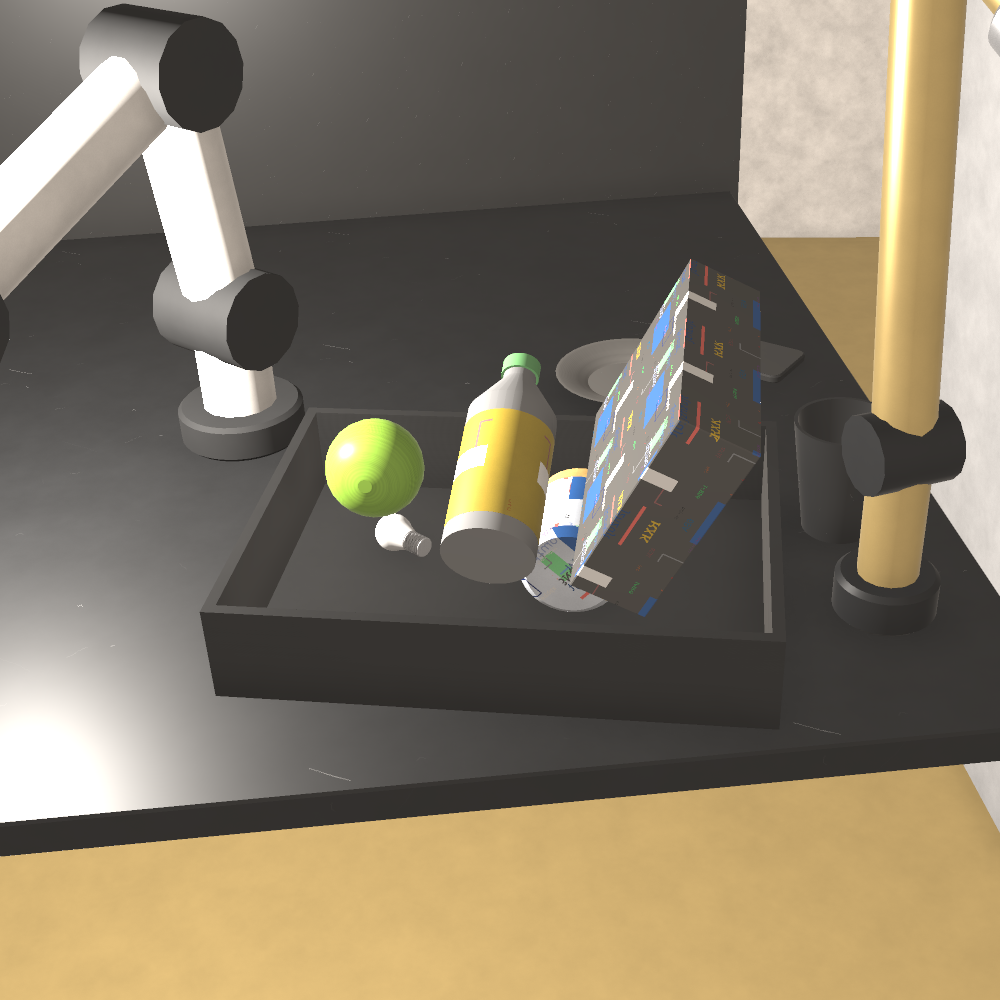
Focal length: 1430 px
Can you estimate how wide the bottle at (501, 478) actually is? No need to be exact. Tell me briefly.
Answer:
The bottle at (501, 478) is roughly 3 inches across.
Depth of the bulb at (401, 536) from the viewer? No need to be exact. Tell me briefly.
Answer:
The camera sees the bulb at (401, 536) at a depth of 45 inches.
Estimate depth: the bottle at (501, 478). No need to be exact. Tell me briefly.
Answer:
Seen from the camera, the bottle at (501, 478) lies at a depth of 40 inches.
